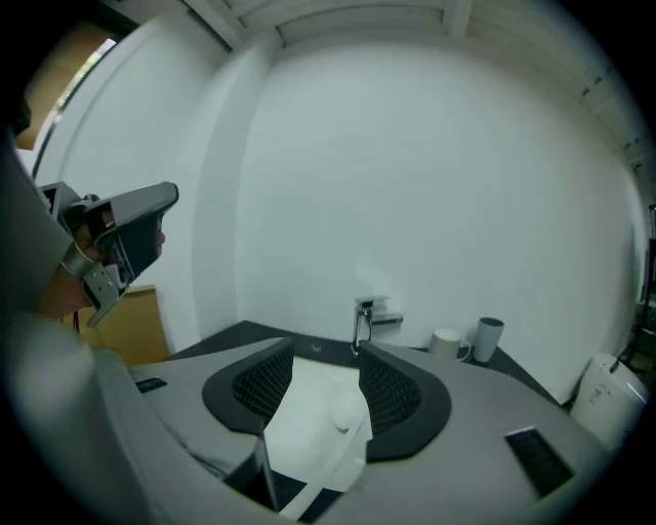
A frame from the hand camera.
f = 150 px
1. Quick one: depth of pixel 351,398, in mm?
Along the camera's viewing axis, pixel 351,398 is 330 mm out.
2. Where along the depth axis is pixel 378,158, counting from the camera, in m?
Relative to the camera, pixel 378,158 sits at a depth of 0.513 m.
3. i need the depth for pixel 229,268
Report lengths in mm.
Pixel 229,268 appears at a camera distance of 621 mm.
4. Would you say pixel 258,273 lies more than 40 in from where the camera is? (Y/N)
N
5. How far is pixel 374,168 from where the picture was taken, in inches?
Measured from the camera, pixel 374,168 is 20.4 in away.
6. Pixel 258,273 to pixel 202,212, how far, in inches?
The distance of pixel 258,273 from pixel 202,212 is about 13.2 in.
